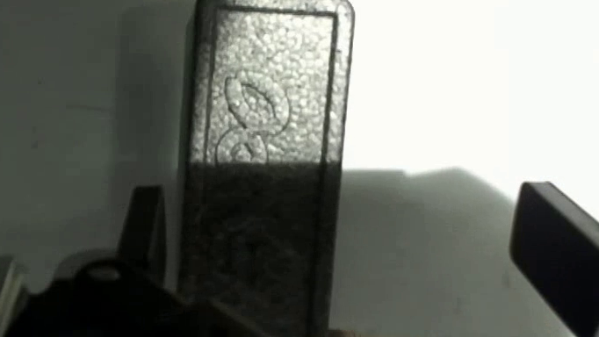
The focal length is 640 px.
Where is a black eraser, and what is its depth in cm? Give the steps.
Location: (267, 150)
Opposite edges: (180, 162), (340, 176)
Span in pixels = sqrt((340 - 180)^2 + (176 - 162)^2) = 161 px
Physical span ≈ 5.6 cm
Distance from the camera = focal length * physical span / span in pixels = 640 * 5.6 / 161 = 22.3 cm
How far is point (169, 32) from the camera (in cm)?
22.6
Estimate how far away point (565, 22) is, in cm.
21.6
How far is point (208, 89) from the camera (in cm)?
22.6
